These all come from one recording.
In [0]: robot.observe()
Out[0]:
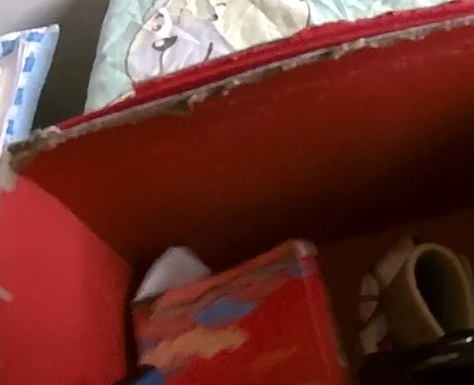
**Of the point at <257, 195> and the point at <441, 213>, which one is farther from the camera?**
The point at <441, 213>, by depth.

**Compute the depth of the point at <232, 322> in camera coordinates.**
Approximately 0.181 meters.

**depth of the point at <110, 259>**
Approximately 0.208 meters.

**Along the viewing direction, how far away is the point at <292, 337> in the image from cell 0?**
Around 0.168 meters.

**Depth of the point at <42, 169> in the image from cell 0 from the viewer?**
Roughly 0.158 meters.

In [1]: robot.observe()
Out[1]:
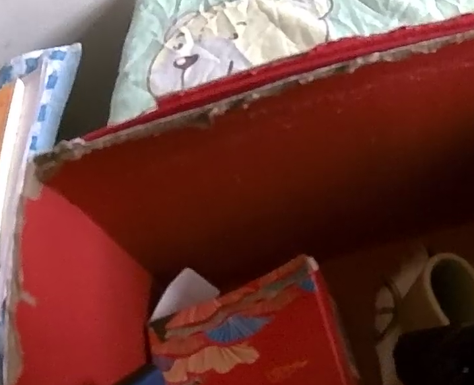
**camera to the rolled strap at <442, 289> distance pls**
0.175 meters.

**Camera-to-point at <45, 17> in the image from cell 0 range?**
0.536 meters from the camera.

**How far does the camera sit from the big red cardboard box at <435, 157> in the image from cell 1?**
It's about 0.180 meters away.

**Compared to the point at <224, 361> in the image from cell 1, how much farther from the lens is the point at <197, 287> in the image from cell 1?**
Depth difference is 0.043 meters.

